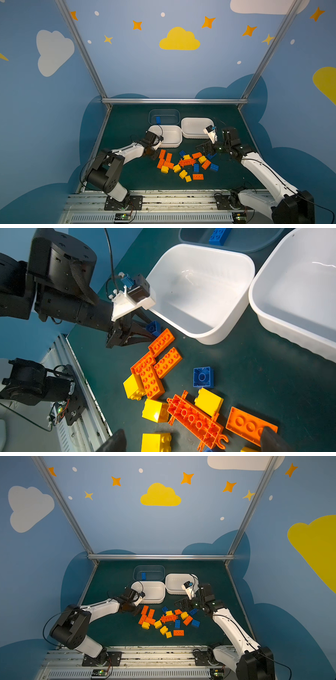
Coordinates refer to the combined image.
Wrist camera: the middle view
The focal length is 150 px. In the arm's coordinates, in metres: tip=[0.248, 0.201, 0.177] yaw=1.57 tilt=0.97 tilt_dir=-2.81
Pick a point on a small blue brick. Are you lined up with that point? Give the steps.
Small blue brick: at (154, 327)
Going straight down, the gripper lands at: (232, 428)
Offset right in the image ≈ -0.172 m
Offset up in the image ≈ 0.217 m
Image right, in the arm's axes = (cos(yaw), sin(yaw)) = (cos(1.57), sin(1.57)) = (0.001, 1.000)
Image up, in the arm's axes = (-sin(yaw), cos(yaw)) = (-1.000, 0.001)
Move = offset right · image right + offset up · image up = -0.172 · (0.001, 1.000) + 0.217 · (-1.000, 0.001) = (-0.217, -0.172) m
New position = tip + move = (0.248, 0.201) + (-0.217, -0.172) = (0.031, 0.029) m
Distance to move = √((-0.217)² + (-0.172)²) = 0.277 m
Lined up (within 0.02 m)? 0.277 ≥ 0.02, so no
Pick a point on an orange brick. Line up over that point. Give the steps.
Orange brick: at (161, 340)
Going straight down, the gripper lands at: (232, 428)
Offset right in the image ≈ -0.145 m
Offset up in the image ≈ 0.174 m
Image right, in the arm's axes = (cos(yaw), sin(yaw)) = (cos(1.57), sin(1.57)) = (0.001, 1.000)
Image up, in the arm's axes = (-sin(yaw), cos(yaw)) = (-1.000, 0.001)
Move = offset right · image right + offset up · image up = -0.145 · (0.001, 1.000) + 0.174 · (-1.000, 0.001) = (-0.174, -0.145) m
New position = tip + move = (0.248, 0.201) + (-0.174, -0.145) = (0.074, 0.056) m
Distance to move = √((-0.174)² + (-0.145)²) = 0.226 m
Lined up before moving (within 0.02 m)? 0.226 ≥ 0.02, so no
